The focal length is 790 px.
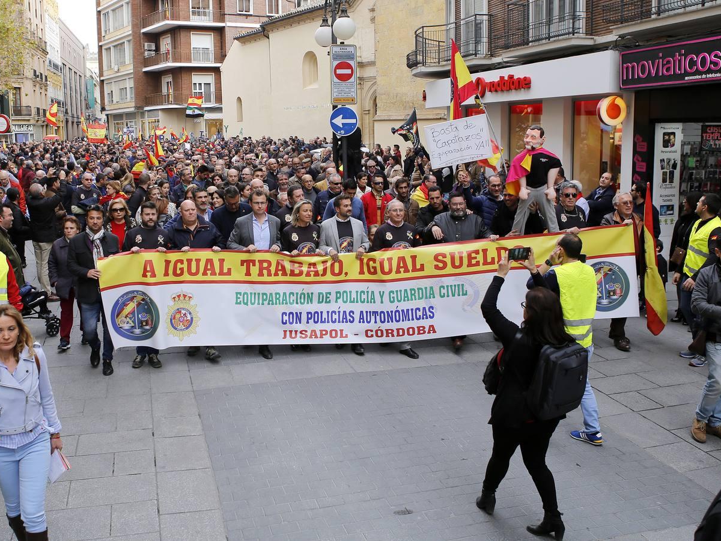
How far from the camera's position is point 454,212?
9.36m

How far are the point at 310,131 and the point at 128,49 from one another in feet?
124

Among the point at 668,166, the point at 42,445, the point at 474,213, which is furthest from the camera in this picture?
the point at 668,166

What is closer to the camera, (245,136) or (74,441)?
(74,441)

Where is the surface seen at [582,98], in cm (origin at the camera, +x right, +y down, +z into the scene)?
(524, -407, 1875)

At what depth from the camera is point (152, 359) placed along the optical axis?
342 inches

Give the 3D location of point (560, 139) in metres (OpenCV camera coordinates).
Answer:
(4.94, -3.23, 19.57)

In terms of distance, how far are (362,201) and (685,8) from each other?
717 cm

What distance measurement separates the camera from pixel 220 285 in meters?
8.83

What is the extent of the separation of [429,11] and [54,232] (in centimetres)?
2265

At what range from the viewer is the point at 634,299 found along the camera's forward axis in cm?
929

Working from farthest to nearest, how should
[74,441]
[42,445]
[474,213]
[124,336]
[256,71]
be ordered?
[256,71], [474,213], [124,336], [74,441], [42,445]

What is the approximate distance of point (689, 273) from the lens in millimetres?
8841

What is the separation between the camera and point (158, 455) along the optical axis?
20.5 feet

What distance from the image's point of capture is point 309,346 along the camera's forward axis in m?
9.39

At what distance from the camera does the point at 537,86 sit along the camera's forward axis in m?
19.3

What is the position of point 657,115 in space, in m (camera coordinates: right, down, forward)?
(5.67, -2.96, 15.19)

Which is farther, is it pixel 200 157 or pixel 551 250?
pixel 200 157

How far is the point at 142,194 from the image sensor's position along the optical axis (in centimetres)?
1291

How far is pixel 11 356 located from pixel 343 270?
16.3 ft

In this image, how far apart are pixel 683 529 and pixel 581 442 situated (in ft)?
4.97

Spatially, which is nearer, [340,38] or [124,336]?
[124,336]

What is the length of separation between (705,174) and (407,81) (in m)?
20.8
